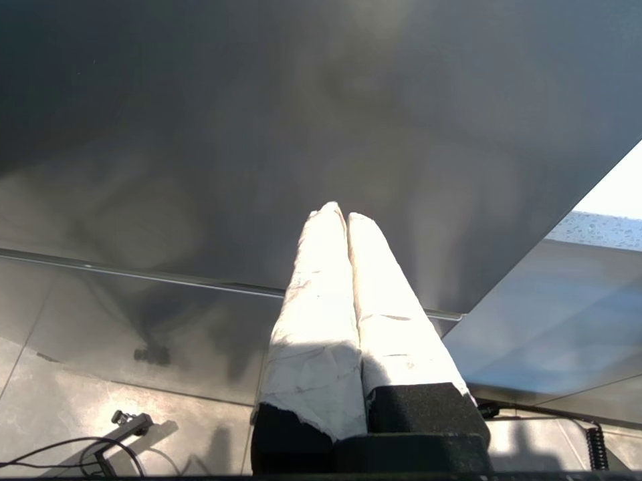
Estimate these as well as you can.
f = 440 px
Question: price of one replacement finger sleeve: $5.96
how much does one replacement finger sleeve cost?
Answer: one replacement finger sleeve costs $5.96.

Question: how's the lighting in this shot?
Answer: bright sunlight with strong shadows

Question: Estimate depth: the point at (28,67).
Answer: Approximately 0.211 m.

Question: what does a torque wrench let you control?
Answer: it lets you control how tightly you turn a bolt or nut.

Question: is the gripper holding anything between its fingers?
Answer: no, nothing visible between them

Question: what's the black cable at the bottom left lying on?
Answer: the pale floor

